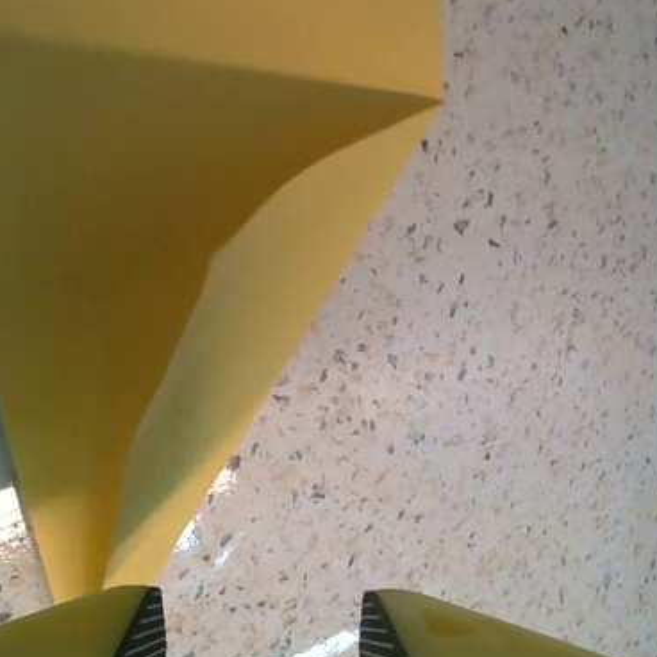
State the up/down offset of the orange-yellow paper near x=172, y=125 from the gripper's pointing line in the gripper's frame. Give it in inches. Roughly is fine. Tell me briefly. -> 2 inches up in the tool frame.
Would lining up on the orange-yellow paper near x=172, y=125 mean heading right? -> no
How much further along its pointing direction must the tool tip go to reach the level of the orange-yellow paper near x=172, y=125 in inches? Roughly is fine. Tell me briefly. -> The orange-yellow paper near x=172, y=125: 2 inches.
